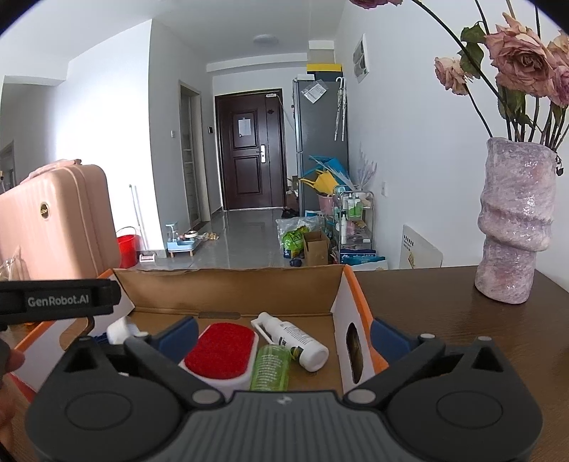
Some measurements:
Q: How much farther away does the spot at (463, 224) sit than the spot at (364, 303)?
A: ~20.1 inches
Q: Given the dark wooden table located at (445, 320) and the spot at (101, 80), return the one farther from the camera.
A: the spot at (101, 80)
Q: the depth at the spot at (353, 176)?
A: ~97.0 inches
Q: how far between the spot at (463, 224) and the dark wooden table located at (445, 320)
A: ~24.2 inches
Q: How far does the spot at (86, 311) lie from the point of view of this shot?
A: ~4.6 inches
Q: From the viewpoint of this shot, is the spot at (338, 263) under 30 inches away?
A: no
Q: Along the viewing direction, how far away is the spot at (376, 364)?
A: ~6.2 inches
